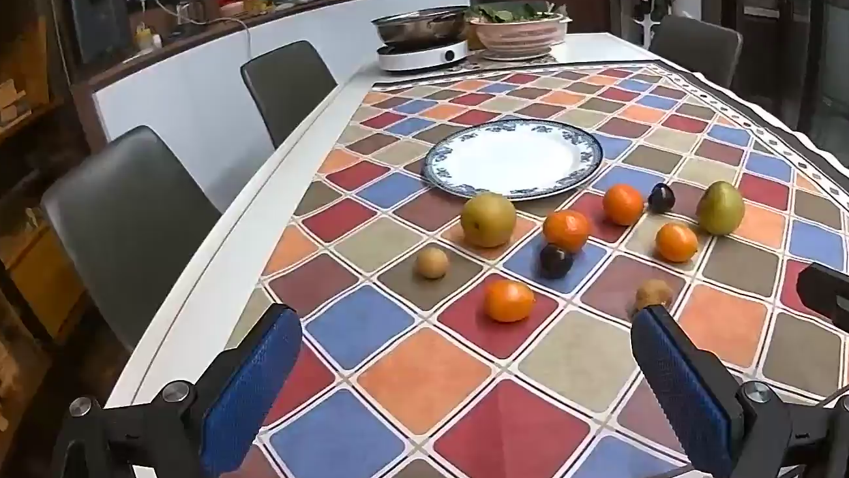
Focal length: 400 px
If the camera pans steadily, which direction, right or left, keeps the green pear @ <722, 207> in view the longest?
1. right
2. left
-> 1
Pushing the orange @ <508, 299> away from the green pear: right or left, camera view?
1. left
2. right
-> 1
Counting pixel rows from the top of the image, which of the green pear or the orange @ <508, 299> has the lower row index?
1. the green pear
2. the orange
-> 1
